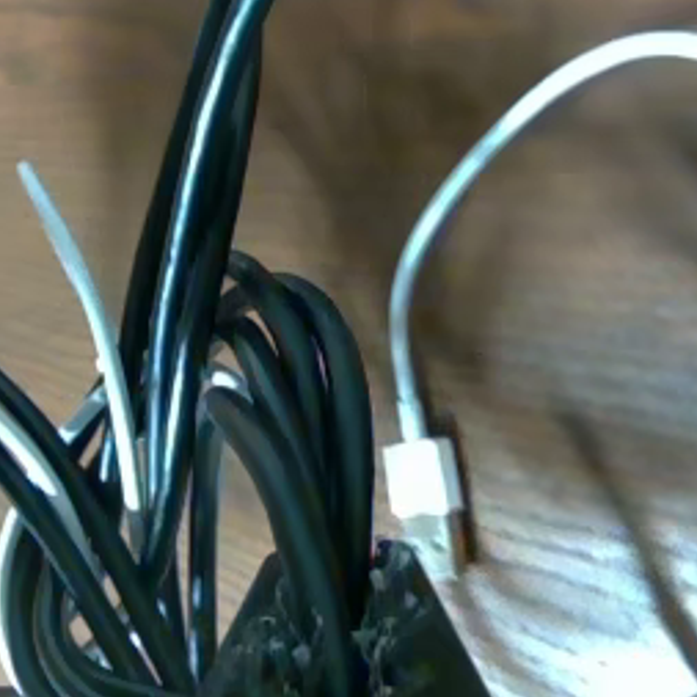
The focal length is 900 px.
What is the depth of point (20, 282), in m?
0.280
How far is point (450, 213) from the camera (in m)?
0.172
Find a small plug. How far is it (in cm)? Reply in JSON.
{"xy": [425, 497], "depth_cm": 17.1}
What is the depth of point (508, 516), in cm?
16.3
